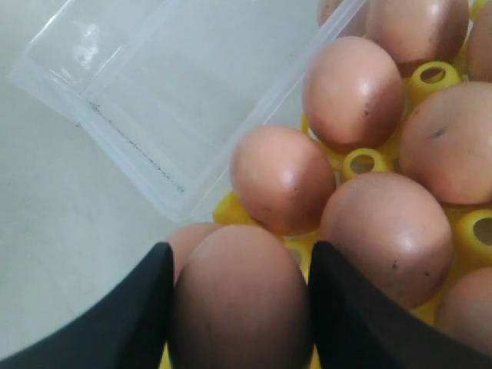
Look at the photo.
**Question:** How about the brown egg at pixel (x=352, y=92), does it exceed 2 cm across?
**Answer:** yep

